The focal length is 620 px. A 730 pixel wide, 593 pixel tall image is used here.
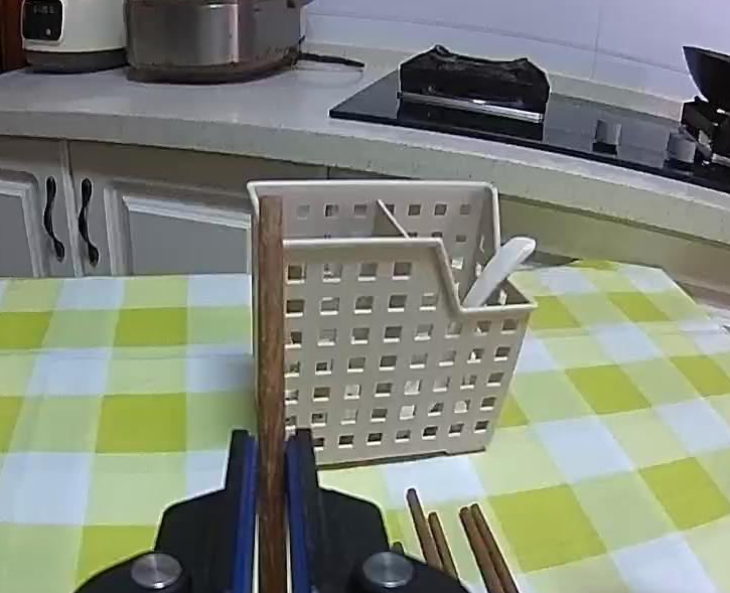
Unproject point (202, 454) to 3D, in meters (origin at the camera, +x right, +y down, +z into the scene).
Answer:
(-0.095, 0.095, 0.353)

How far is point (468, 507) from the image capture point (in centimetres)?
33.3

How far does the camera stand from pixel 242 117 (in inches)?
28.29

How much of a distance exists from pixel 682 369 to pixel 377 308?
332mm

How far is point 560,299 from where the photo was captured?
22.70 inches

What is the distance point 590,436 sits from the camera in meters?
0.404

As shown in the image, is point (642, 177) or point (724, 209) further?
point (642, 177)

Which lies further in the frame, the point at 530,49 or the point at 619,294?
the point at 530,49

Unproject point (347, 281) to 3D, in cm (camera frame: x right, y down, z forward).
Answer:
(-0.8, -0.7, 29.2)

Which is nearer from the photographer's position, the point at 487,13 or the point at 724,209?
the point at 724,209

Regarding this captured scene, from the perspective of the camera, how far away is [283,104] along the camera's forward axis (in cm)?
79.2

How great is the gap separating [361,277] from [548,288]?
354mm

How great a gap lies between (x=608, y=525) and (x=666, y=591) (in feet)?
0.188

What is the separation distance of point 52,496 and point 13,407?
0.301 ft

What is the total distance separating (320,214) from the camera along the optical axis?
0.355 m

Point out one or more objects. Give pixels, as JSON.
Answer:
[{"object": "chopstick", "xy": [273, 442]}]

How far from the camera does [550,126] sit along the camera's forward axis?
0.806 meters

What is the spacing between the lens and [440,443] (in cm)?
36.7
